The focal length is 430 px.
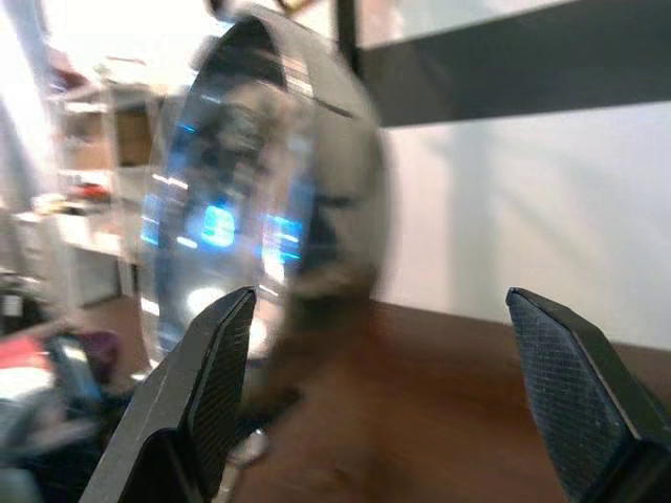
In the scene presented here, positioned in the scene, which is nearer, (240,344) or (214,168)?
(240,344)

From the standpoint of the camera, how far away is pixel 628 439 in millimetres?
65

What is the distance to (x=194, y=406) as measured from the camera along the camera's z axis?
0.231ft

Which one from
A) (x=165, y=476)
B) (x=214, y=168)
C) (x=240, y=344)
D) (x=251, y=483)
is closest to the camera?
(x=165, y=476)

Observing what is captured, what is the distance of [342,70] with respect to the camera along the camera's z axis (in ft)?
0.589

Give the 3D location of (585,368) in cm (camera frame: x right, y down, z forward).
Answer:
(4.6, 2.3, 7.8)

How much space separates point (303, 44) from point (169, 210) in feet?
0.528

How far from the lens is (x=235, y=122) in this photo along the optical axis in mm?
251

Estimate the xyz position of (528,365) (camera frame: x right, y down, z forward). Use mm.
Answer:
(46, 28, 100)

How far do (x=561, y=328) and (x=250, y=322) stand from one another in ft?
0.223

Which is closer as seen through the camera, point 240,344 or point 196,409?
point 196,409

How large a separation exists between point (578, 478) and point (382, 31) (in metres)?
0.934

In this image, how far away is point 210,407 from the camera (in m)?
0.076

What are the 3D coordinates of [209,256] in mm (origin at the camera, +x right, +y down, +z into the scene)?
(-73, 6, 246)

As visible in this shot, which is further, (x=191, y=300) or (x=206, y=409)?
(x=191, y=300)

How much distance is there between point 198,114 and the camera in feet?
0.802

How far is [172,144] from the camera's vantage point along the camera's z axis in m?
0.253

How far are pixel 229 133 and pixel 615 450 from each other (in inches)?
9.14

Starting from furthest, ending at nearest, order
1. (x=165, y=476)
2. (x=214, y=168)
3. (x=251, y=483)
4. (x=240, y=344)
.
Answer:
(x=251, y=483)
(x=214, y=168)
(x=240, y=344)
(x=165, y=476)

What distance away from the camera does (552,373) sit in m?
0.088

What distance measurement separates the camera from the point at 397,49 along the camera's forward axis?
0.865 meters

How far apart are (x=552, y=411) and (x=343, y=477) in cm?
33.8

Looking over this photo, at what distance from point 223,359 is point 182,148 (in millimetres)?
196
